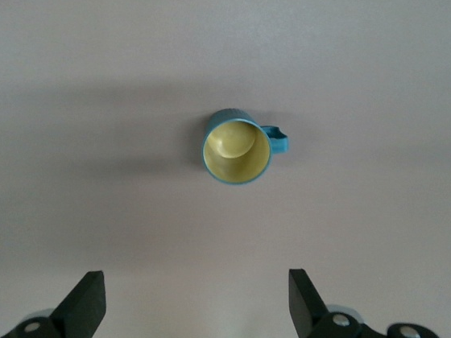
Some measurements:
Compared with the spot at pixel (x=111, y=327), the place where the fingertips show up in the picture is higher.
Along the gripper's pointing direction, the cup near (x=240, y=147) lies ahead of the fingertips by 29.8 centimetres.
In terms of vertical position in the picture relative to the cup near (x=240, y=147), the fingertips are further down.
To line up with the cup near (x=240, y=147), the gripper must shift right.
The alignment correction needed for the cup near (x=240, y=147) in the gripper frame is 4.6 centimetres to the right and 4.4 centimetres up.
